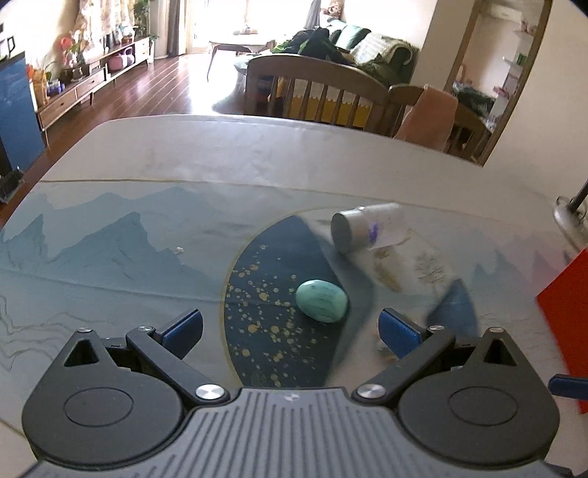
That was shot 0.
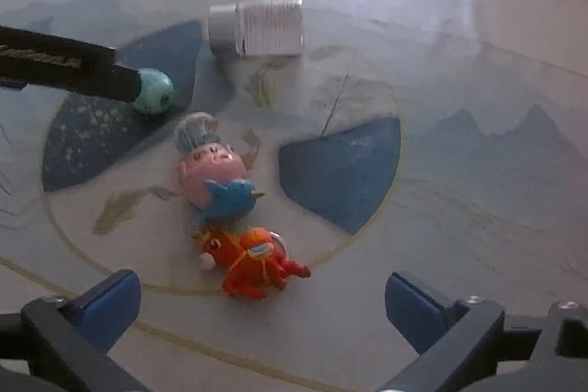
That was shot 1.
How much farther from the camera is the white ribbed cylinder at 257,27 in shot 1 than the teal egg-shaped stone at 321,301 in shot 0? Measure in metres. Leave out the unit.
0.099

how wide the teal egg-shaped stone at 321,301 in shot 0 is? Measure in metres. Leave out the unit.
0.041

